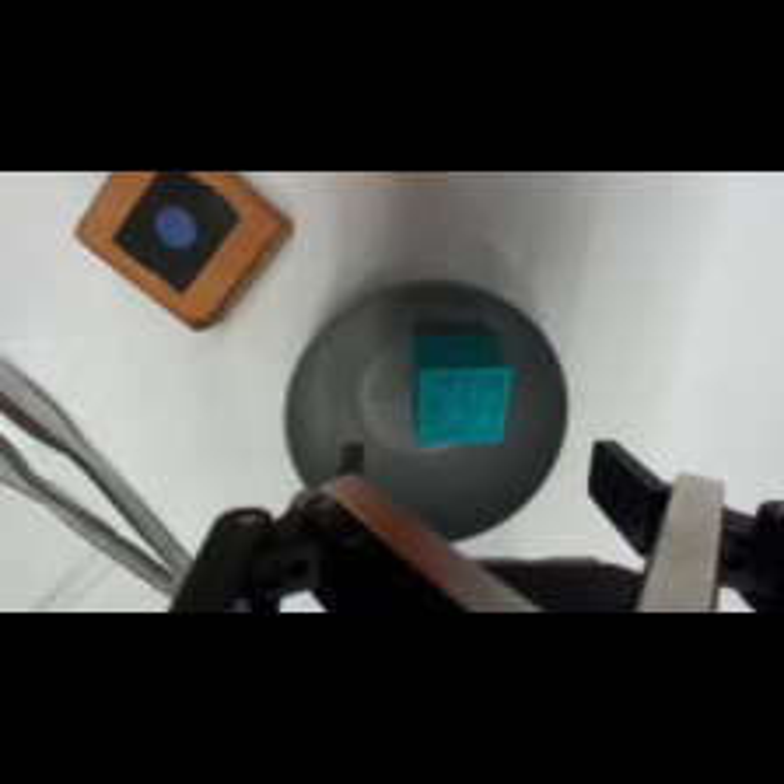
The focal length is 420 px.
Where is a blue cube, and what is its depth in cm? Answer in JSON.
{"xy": [460, 383], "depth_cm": 24.1}
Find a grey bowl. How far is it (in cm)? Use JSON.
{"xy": [351, 386], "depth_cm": 30.8}
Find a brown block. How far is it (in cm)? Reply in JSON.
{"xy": [127, 201], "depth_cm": 24.1}
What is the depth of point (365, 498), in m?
0.102
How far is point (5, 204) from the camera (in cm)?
27.3
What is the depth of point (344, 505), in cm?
10.2
